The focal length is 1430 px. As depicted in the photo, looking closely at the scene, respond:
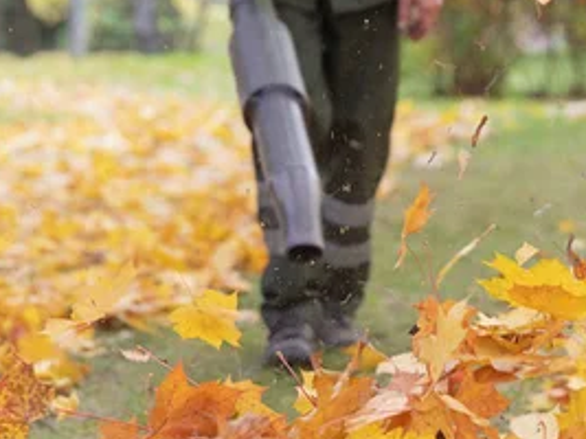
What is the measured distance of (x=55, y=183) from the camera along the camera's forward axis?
22.6 feet

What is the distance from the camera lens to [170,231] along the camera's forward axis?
495cm

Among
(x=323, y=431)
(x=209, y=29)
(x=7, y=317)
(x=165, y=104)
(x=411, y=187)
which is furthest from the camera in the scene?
(x=209, y=29)

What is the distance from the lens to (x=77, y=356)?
135 inches

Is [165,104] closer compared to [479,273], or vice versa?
[479,273]

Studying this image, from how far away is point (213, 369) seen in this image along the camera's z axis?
3.12 metres

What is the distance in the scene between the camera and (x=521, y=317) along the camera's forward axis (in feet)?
6.07

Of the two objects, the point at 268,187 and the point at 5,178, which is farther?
the point at 5,178

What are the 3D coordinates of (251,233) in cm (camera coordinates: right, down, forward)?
(-15, 5, 513)

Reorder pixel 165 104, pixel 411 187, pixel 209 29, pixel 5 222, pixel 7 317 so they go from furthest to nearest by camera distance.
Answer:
pixel 209 29 > pixel 165 104 > pixel 411 187 > pixel 5 222 > pixel 7 317

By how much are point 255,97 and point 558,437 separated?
5.07 ft

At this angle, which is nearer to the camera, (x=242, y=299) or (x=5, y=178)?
(x=242, y=299)

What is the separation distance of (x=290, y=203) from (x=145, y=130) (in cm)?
674

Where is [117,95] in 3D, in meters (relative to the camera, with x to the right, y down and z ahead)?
(-1.60, -1.13, 13.08)

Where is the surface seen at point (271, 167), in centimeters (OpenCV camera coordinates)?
(-5, -11, 301)

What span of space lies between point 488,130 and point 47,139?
2.81 meters

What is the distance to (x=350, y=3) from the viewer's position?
3.17m

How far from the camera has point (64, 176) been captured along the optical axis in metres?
7.10

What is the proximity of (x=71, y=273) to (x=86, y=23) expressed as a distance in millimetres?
19898

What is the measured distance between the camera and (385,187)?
6.69 meters

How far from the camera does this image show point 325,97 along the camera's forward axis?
10.7ft

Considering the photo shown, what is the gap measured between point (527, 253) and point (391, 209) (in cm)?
404

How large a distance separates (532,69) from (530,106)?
1.31m
